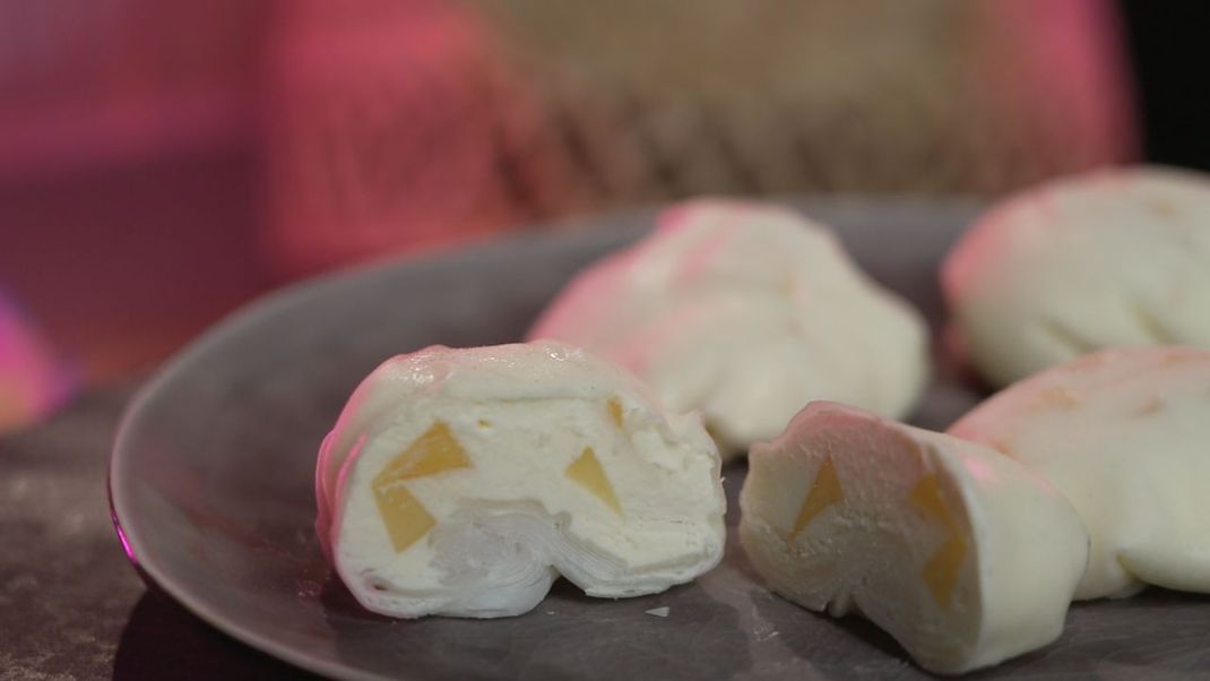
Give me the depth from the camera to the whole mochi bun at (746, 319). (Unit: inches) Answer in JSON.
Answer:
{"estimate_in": 16.3}
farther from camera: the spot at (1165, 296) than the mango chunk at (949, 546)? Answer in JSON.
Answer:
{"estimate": true}
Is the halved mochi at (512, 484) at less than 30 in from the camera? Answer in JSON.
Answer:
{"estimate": true}
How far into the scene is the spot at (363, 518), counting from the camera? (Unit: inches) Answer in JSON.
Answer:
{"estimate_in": 12.7}
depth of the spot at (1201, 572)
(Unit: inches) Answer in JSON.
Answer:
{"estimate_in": 13.2}
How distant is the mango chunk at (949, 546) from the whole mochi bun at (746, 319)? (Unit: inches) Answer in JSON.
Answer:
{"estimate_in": 4.3}
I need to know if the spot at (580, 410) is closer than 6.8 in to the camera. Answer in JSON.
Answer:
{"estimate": false}
